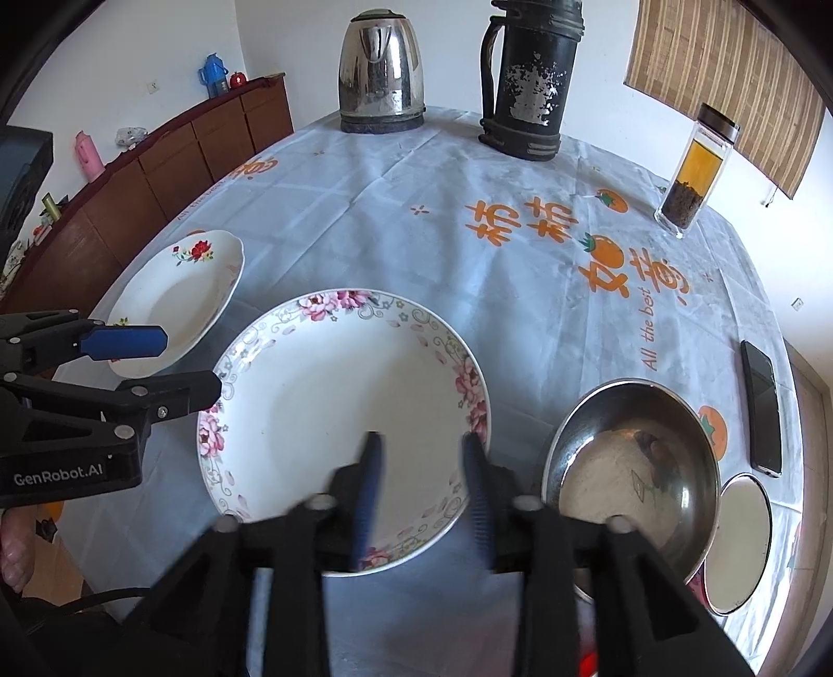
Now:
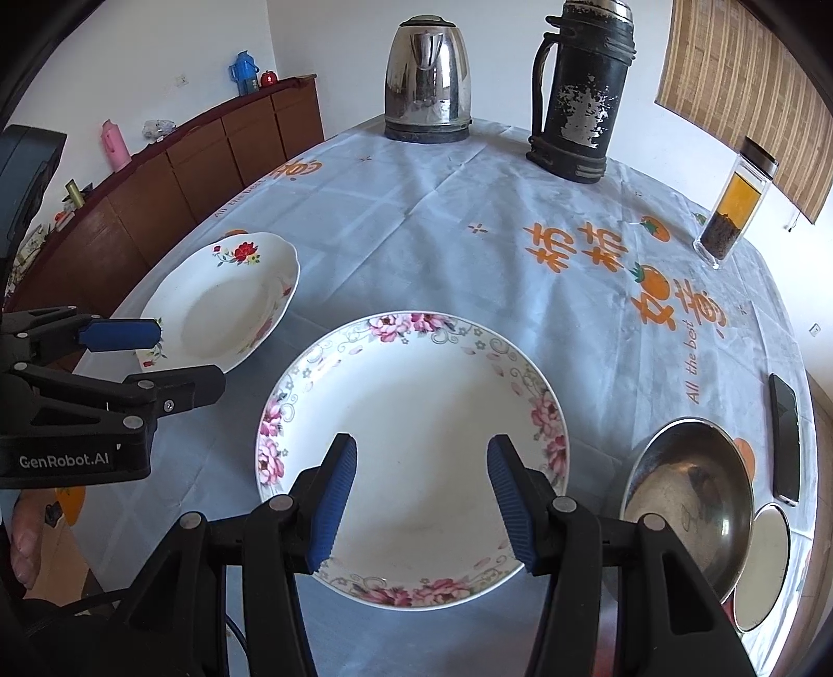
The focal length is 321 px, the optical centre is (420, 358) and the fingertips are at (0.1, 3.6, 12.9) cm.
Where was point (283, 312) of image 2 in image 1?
[228, 301]
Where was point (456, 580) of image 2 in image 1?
[378, 549]
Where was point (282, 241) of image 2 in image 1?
[231, 237]
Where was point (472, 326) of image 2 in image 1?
[394, 299]
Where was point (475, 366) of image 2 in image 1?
[400, 338]
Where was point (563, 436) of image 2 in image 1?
[484, 401]
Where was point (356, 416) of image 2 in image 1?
[291, 392]
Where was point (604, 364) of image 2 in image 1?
[545, 333]
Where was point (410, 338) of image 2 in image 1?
[338, 315]
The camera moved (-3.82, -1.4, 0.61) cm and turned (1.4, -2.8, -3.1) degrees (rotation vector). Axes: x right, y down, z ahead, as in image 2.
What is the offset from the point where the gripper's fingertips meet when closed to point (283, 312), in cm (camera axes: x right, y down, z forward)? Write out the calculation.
Same point in image 1: (228, 301)
Lens distortion: too large to triangulate
Depth by eye ≈ 21.9 cm
Right of the camera ≈ -10.0 cm
Down from the camera ≈ -3.4 cm
From the fingertips = (right, down, depth) - fingertips = (-10.0, -3.4, 21.9) - (0.1, 3.6, 12.9) = (-10.1, -7.0, 9.0) cm
Between the fingers? no
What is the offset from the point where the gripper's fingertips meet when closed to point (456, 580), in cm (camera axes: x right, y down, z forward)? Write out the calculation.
Same point in image 1: (378, 549)
Lens distortion: too large to triangulate
Depth by eye ≈ 13.5 cm
Right of the camera ≈ 1.9 cm
Down from the camera ≈ 11.4 cm
From the fingertips = (right, down, depth) - fingertips = (1.9, 11.4, 13.5) - (0.1, 3.6, 12.9) = (1.8, 7.8, 0.6) cm
Between the fingers? no
